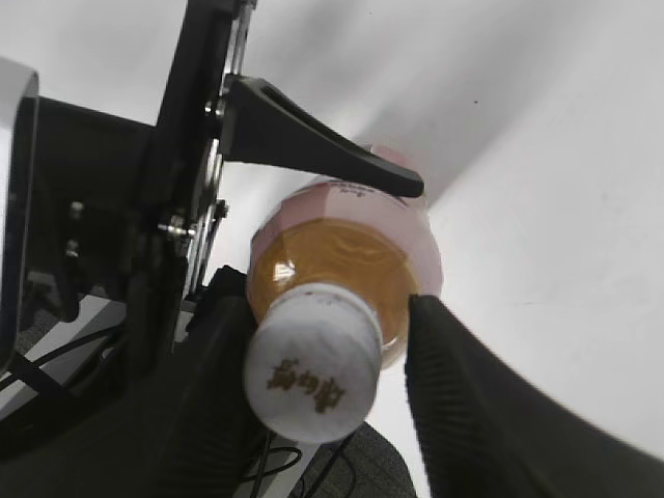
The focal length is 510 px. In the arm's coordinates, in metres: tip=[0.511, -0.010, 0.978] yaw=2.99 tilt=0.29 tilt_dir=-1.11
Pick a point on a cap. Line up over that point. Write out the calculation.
Cap: pixel (310, 365)
Going straight down, the gripper lands at: (329, 336)
Gap right in the picture ≈ 0.000 m
Gap up in the picture ≈ 0.005 m (measured in the arm's xy plane; from this camera angle, the point appears below the landing spot)
Picture right, in the arm's axes = (cos(yaw), sin(yaw)) = (cos(2.99), sin(2.99)) = (-0.989, 0.151)
Picture up, in the arm's axes = (-sin(yaw), cos(yaw)) = (-0.151, -0.989)
Move = gap right · picture right + gap up · picture up = 0.000 · (-0.989, 0.151) + 0.005 · (-0.151, -0.989) = (-0.001, -0.005) m
Goal = tip + move = (0.511, -0.010) + (-0.001, -0.005) = (0.510, -0.015) m
Length of the move = √((-0.001)² + (-0.005)²) = 0.005 m
Lined up before the move (within 0.02 m)? 0.005 < 0.02, so yes
